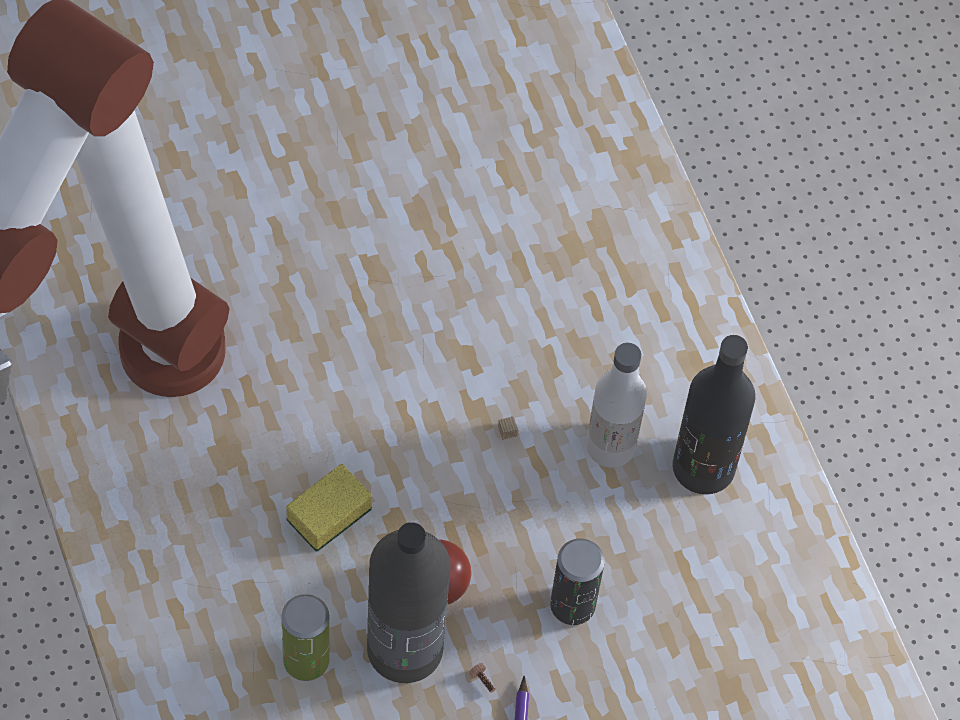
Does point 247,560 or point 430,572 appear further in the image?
point 247,560

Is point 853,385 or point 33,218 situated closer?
point 33,218

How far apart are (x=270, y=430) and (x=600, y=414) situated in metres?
0.403

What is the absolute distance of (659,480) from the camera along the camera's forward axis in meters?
3.550

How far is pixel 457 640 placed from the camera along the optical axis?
3.442 meters

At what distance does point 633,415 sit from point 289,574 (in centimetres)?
44.1

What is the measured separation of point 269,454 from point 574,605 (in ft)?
1.376

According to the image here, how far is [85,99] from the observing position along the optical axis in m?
2.875

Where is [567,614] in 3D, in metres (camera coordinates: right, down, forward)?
(0.100, 0.292, 3.428)

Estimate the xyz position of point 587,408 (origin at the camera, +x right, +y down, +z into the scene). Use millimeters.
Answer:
(129, 58, 3591)

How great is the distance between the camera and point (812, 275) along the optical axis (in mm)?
4721

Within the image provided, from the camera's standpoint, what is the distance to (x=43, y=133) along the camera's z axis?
114.70 inches

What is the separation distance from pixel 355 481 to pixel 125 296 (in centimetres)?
34.4

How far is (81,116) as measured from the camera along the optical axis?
2.889 metres

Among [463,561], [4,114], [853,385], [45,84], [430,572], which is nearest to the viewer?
[45,84]

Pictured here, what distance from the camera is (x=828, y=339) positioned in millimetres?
4668

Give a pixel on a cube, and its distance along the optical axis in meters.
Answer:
(508, 428), 3.552 meters

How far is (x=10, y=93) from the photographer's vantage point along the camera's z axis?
12.347 feet
